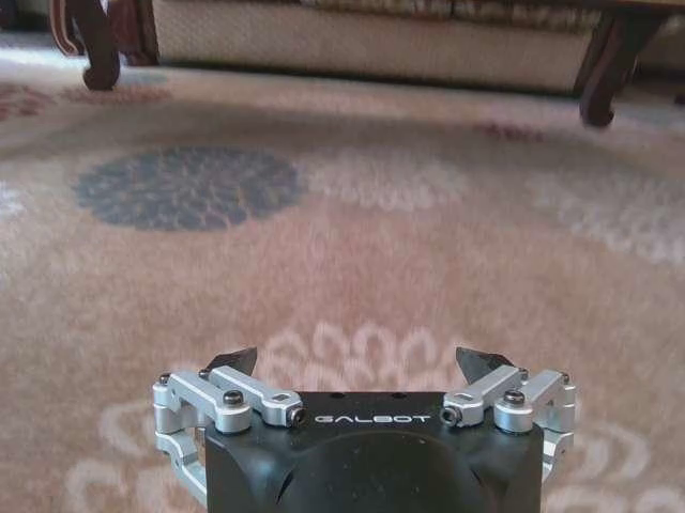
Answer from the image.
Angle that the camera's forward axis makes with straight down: 59°
